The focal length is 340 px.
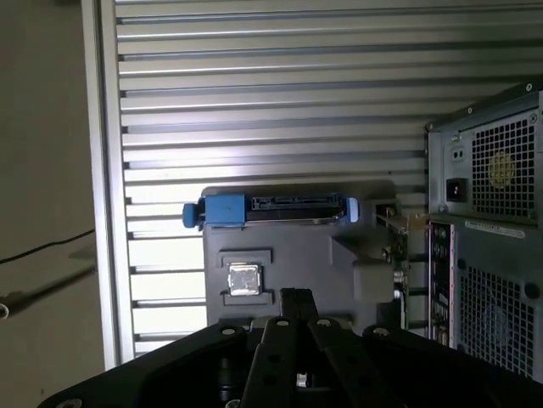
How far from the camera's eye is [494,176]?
283 mm

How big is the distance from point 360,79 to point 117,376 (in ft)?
1.213

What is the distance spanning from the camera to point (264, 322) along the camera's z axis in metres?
0.125

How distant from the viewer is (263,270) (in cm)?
37.4

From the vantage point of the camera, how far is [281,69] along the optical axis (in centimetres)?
37.2

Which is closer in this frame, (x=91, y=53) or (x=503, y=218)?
(x=503, y=218)

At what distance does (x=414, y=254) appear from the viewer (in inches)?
15.11

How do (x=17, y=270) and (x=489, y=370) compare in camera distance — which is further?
(x=17, y=270)

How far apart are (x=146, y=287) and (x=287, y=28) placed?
332mm

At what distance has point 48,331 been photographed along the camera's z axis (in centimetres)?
118.9

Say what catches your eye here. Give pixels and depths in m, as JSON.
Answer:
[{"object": "holder", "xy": [364, 263], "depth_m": 0.240}]

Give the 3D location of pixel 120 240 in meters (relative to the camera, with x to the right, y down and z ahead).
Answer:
(-0.173, 0.036, 0.379)

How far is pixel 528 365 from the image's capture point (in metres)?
0.235

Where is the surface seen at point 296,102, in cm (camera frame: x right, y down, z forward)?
(2.7, -11.8, 37.4)

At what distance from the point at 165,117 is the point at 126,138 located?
50mm

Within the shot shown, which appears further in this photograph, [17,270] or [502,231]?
[17,270]

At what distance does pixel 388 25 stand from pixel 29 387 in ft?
5.118

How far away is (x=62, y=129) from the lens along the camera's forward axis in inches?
45.69
